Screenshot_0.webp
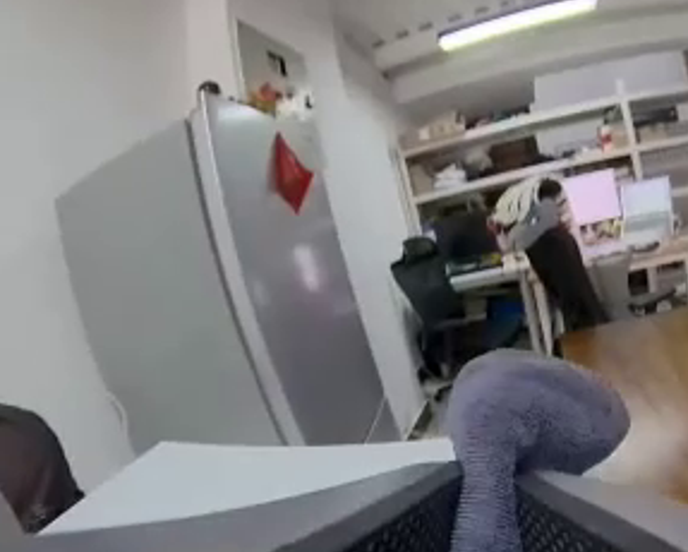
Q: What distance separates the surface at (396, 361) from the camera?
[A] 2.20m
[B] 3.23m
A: [A] 2.20m
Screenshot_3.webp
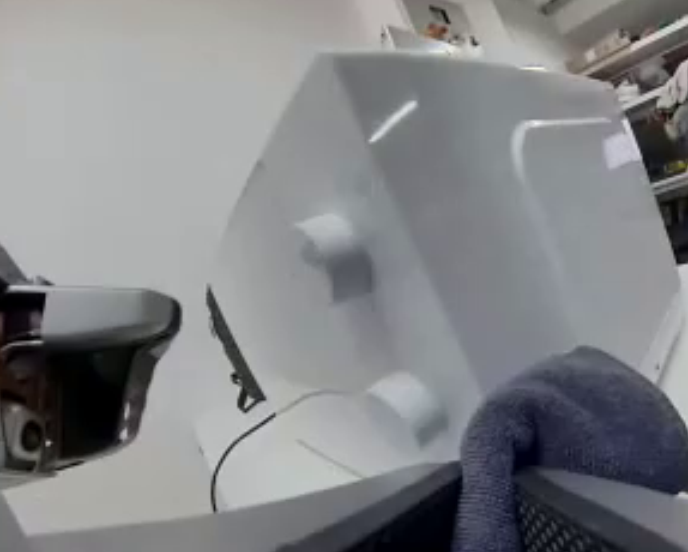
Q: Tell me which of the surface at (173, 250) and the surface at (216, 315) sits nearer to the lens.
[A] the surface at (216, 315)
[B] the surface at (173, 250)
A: [A] the surface at (216, 315)
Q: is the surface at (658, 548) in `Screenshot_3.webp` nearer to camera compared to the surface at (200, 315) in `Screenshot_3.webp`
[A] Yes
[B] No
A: [A] Yes
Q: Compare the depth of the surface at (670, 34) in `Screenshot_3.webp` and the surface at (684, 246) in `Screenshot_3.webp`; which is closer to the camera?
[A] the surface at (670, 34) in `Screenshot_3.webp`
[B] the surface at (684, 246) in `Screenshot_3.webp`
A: [B] the surface at (684, 246) in `Screenshot_3.webp`
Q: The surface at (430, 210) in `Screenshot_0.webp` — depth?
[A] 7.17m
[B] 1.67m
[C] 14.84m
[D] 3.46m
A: [D] 3.46m
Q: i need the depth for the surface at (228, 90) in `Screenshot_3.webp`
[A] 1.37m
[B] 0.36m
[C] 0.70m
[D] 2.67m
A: [A] 1.37m
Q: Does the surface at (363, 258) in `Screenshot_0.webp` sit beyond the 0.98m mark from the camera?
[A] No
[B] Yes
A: [B] Yes
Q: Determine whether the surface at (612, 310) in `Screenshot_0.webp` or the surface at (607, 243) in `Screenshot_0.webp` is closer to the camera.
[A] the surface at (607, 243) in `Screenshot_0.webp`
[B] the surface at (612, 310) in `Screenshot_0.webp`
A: [B] the surface at (612, 310) in `Screenshot_0.webp`
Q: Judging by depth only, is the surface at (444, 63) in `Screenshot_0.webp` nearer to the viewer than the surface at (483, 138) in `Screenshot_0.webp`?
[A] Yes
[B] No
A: [B] No
